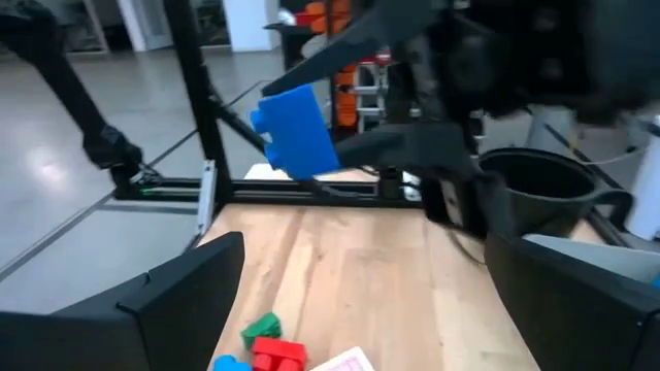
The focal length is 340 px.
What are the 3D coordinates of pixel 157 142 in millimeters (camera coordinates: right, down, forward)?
(-1667, -430, 3170)

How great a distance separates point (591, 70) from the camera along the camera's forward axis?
117 millimetres

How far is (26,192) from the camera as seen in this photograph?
8.274 ft

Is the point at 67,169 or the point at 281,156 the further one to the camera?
the point at 67,169

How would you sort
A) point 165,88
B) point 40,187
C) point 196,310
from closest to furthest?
point 196,310 → point 40,187 → point 165,88

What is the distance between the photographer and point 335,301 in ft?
1.617

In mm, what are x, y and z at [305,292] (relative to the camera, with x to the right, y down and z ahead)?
(-39, 161, 512)

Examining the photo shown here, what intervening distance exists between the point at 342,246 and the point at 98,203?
2376mm

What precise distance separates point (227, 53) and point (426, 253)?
6.028 m

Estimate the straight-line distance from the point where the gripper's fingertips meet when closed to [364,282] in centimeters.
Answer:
43.4

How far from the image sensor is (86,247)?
1.929 m

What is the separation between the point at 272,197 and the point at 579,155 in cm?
273.7

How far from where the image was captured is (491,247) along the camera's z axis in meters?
0.103

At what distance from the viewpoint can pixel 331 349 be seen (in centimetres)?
42.8

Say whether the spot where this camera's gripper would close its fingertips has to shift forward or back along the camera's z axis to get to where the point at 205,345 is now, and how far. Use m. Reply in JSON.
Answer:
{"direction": "back", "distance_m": 0.027}

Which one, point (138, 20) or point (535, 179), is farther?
point (138, 20)

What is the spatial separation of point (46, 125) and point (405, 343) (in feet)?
15.791

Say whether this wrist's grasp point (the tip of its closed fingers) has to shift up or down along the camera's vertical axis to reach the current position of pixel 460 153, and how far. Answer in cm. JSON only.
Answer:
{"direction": "up", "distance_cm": 3.4}

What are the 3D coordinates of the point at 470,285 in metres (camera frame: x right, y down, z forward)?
(0.211, 0.149, 0.502)

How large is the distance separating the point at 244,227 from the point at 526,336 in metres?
0.619

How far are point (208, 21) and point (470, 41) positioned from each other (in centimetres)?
612.2

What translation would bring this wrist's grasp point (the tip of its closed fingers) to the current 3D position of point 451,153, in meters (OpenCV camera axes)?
(0.044, -0.034, 0.041)

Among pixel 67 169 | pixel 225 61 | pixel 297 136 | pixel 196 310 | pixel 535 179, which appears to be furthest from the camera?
pixel 225 61

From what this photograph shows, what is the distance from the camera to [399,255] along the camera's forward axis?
568 millimetres

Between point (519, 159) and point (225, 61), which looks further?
point (225, 61)

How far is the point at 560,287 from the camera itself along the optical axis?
7.4 centimetres

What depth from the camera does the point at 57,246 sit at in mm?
1952
